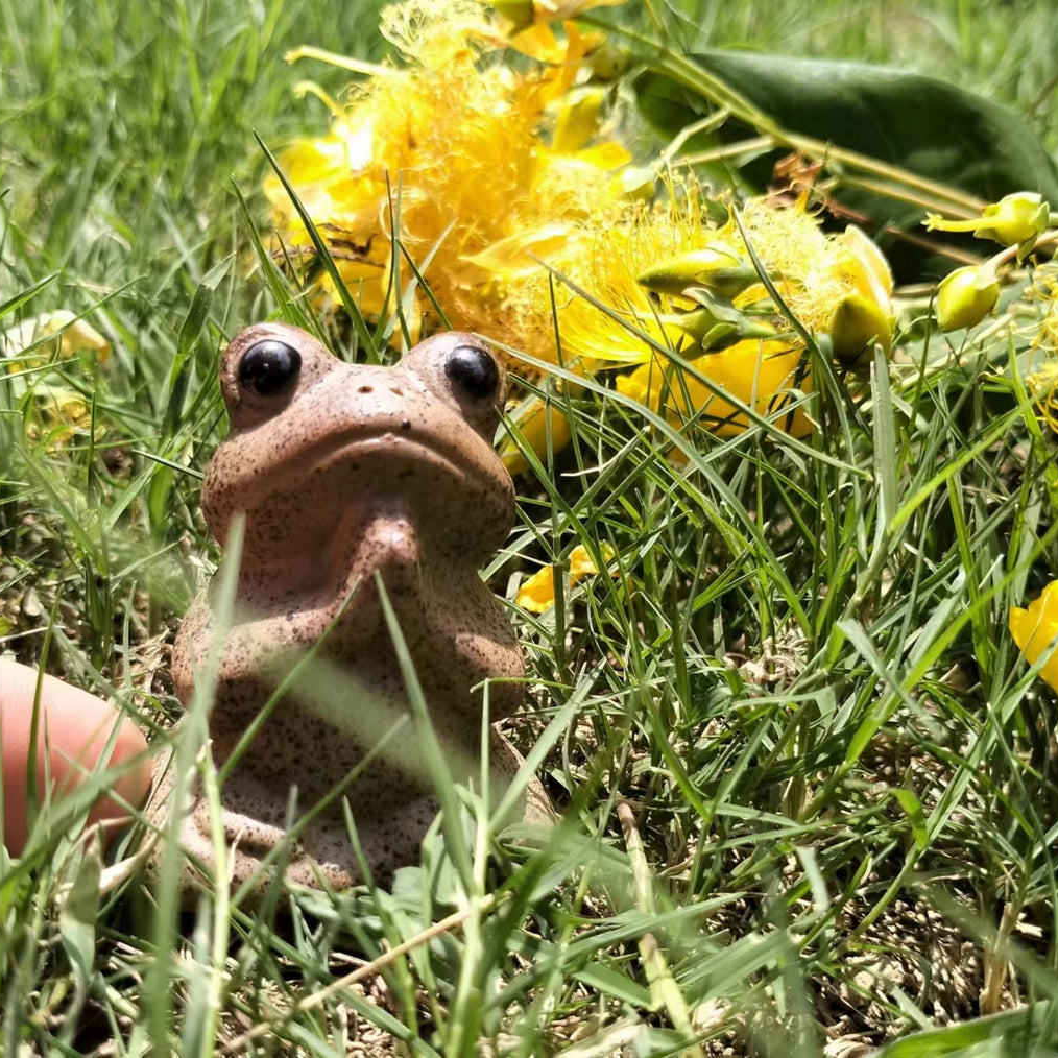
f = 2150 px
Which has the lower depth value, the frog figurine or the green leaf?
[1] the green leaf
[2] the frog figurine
2
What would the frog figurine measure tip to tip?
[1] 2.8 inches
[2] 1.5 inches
2
